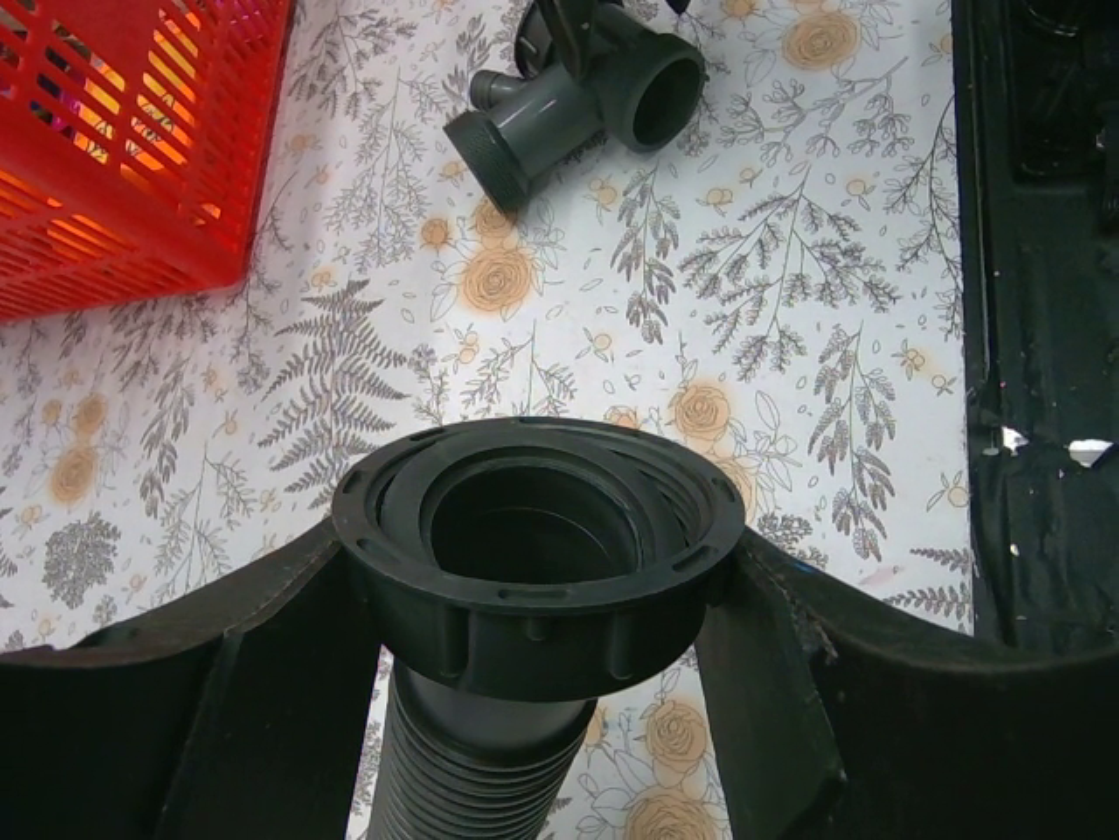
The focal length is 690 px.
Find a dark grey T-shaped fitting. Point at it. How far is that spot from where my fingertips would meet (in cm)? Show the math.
Where the fingertips would meet: at (539, 509), depth ≈ 14.9 cm
Dark grey T-shaped fitting: at (639, 91), depth ≈ 33.8 cm
Forward = object depth − fingertip depth = 33.8 − 14.9 = 18.9 cm
Right of the fingertips ≈ 4.8 cm
Down from the fingertips ≈ -18.3 cm
Total distance = √(forward² + right² + down²) = √(18.9² + 4.8² + (-18.3)²) = 26.7 cm
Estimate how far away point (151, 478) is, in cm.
43.0
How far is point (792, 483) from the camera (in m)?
0.311
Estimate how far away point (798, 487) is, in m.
0.310
